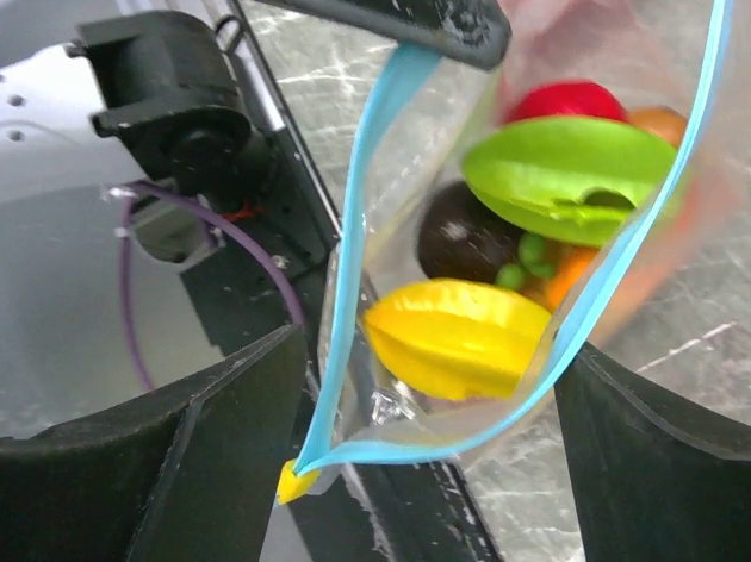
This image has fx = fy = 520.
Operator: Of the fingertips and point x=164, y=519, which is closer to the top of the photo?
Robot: the fingertips
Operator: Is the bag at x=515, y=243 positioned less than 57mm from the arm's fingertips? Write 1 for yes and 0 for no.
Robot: 0
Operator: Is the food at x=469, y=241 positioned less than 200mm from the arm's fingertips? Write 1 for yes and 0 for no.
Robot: 1
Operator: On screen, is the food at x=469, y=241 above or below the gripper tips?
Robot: above
